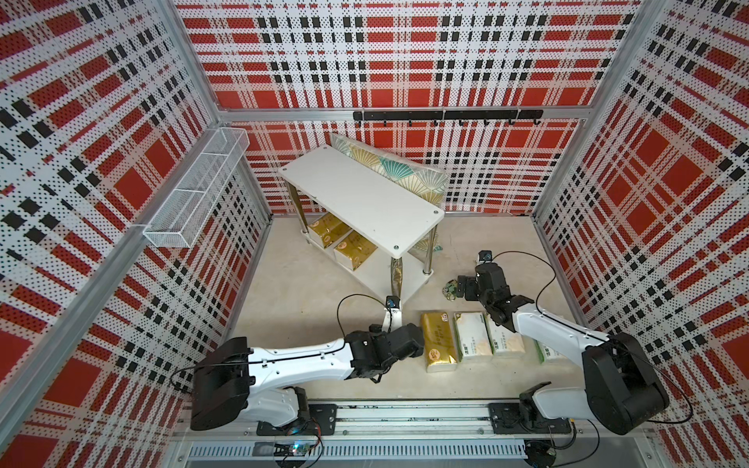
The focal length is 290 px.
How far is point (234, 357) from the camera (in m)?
0.43
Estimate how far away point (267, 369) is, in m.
0.44
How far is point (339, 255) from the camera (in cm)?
94.3
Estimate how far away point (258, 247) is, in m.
1.19
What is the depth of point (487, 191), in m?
1.22
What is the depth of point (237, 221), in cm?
105.8
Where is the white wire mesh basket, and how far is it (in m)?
(176, 222), 0.698 m
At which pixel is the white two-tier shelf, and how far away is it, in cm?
(377, 231), 71.9 cm
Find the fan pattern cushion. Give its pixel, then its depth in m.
(431, 186), 0.811 m
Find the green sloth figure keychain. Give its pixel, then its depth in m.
(450, 291), 0.986 m
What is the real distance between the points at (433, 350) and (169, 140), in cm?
89.4
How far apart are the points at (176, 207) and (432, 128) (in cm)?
79.1
